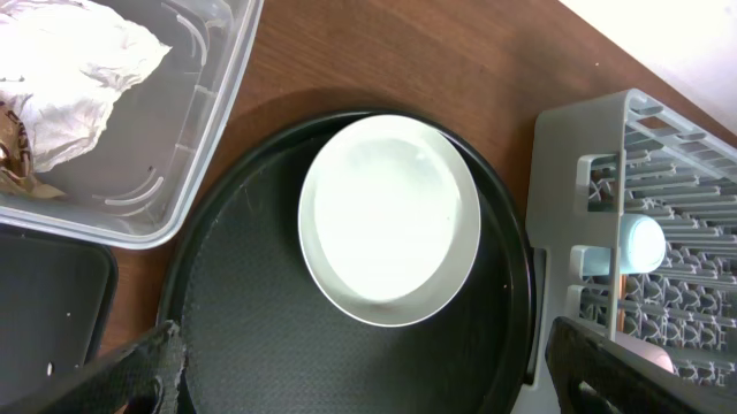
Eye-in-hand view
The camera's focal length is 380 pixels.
Which side would I find the pale round plate near (389, 213) on relative to my fingers, left or right?

right

Q: in the gripper frame, how should the end effector translate to align with the round black tray near (285, 357) (centimetres)?

left: 6.8 and down: 16.8

Give the horizontal offset in the image from the fingertips to the white napkin near (81, 53). Use centimetres.

left: 17.5

What's the remaining forward stroke to the pale round plate near (389, 213) (centimetres)? Digits only.

24.3

Let me know the depth of the white napkin near (81, 53). Use centimetres. Digits only.

22.4

distance left right from fingers to the brown wrapper near (19, 182) (centimetres)?

left: 19.0

Looking at the wrist camera feed, what's the up/down separation between the white napkin near (81, 53) and the gripper's pointing line (centimetres)?

up: 5.8

